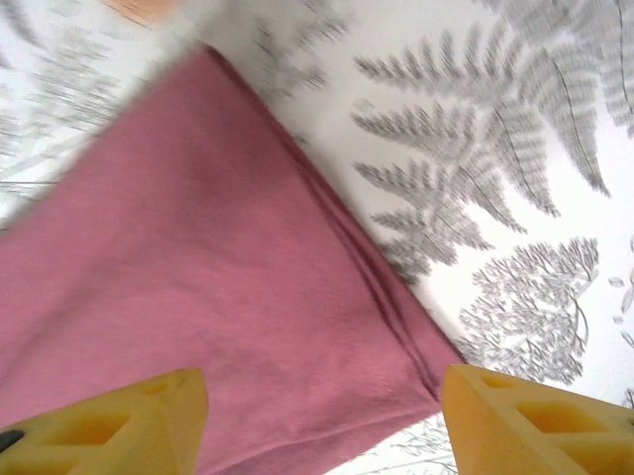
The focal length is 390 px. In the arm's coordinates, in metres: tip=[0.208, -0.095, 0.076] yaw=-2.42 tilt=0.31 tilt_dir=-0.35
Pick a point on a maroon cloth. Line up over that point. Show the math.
Maroon cloth: pixel (194, 244)
Where the gripper would land: (347, 297)
Offset right in the image ≈ -0.065 m
Offset up in the image ≈ 0.021 m
Image right, in the arm's axes = (cos(yaw), sin(yaw)) = (cos(-2.42), sin(-2.42)) = (-0.751, -0.661)
Image up, in the arm's axes = (-sin(yaw), cos(yaw)) = (0.661, -0.751)
Move = offset right × image right + offset up × image up = -0.065 × (-0.751, -0.661) + 0.021 × (0.661, -0.751) = (0.063, 0.027) m
New position = tip + move = (0.208, -0.095) + (0.063, 0.027) = (0.271, -0.068) m
Distance to move = √(0.063² + 0.027²) = 0.069 m
Already lined up (within 0.02 m)? 0.069 ≥ 0.02, so no
